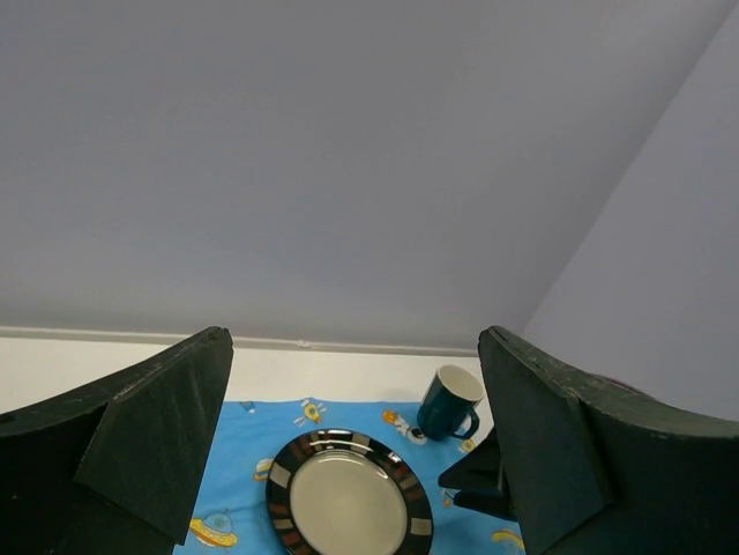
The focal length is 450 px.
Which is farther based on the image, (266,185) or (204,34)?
(266,185)

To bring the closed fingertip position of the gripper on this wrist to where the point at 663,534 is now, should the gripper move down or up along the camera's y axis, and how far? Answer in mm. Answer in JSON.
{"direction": "down", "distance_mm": 19}

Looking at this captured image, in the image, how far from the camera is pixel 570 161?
842 mm

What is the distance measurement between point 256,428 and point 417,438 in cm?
26.3

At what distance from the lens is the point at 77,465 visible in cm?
7.4

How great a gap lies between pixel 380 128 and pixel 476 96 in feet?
0.529

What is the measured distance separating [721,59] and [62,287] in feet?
3.687

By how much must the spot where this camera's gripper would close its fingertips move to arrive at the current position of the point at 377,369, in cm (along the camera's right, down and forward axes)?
(1.4, 14.6, 71.3)

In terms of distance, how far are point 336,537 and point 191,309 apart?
416 mm

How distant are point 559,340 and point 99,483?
105.0cm

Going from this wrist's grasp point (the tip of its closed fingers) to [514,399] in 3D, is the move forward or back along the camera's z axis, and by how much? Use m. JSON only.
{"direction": "back", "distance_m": 0.032}

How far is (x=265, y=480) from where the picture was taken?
22.35 inches

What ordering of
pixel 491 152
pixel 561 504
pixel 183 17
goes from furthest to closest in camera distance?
pixel 491 152 → pixel 183 17 → pixel 561 504

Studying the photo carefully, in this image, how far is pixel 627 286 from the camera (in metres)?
0.891

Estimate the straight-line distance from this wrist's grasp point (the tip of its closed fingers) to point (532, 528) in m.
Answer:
0.075

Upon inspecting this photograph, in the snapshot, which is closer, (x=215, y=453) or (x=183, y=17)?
(x=183, y=17)

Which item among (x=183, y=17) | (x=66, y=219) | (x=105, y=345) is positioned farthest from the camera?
(x=105, y=345)

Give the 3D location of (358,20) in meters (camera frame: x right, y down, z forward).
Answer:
(-0.018, -0.337, 0.573)

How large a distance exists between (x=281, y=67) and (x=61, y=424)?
59.0 cm

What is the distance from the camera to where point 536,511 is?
0.103 metres

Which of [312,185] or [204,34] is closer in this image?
[204,34]

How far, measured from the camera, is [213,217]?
65.9 cm

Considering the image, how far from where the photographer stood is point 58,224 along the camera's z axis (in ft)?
1.928

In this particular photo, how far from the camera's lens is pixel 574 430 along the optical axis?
8.2cm

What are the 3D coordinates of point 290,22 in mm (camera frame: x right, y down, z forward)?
(-101, -320, 548)

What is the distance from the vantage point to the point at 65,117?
0.522m

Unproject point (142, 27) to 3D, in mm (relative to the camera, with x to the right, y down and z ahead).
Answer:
(-257, -286, 499)
